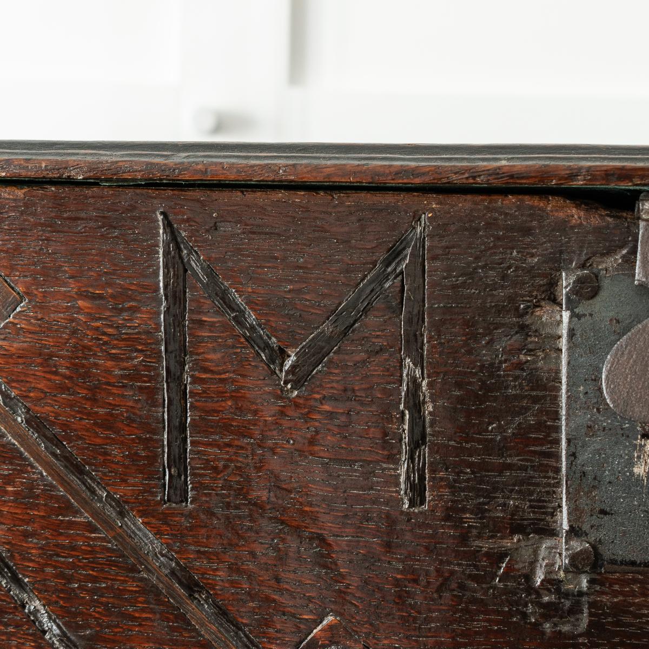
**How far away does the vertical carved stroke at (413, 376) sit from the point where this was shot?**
Around 11.8 inches.

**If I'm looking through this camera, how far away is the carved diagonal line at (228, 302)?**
That's 12.0 inches.

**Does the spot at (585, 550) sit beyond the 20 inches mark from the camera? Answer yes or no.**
no

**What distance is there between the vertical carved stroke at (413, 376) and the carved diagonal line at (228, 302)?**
~2.4 inches

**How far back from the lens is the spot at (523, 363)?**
I'd estimate 11.6 inches.

